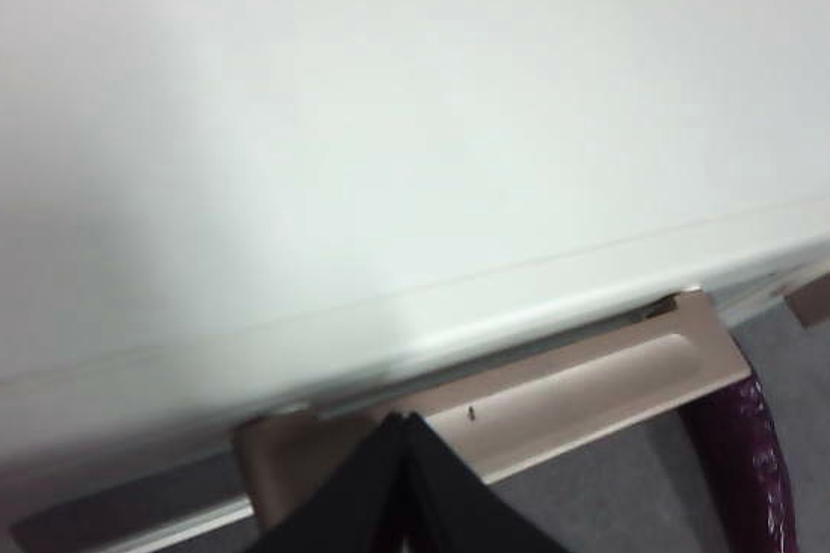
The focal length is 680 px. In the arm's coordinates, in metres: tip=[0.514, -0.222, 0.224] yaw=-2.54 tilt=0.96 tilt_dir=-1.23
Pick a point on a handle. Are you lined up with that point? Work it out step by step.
Handle: pixel (572, 390)
Spot straight below the gripper: (407, 463)
Offset right in the image ≈ 0.043 m
Offset up in the image ≈ 0.024 m
Image right, in the arm's axes = (cos(yaw), sin(yaw)) = (cos(-2.54), sin(-2.54)) = (-0.824, -0.566)
Image up, in the arm's axes = (-sin(yaw), cos(yaw)) = (0.566, -0.824)
Move = offset right × image right + offset up × image up = 0.043 × (-0.824, -0.566) + 0.024 × (0.566, -0.824) = (-0.022, -0.044) m
New position = tip + move = (0.514, -0.222) + (-0.022, -0.044) = (0.492, -0.266) m
Distance to move = √((-0.022)² + (-0.044)²) = 0.049 m
Lined up (within 0.02 m)? 0.049 ≥ 0.02, so no
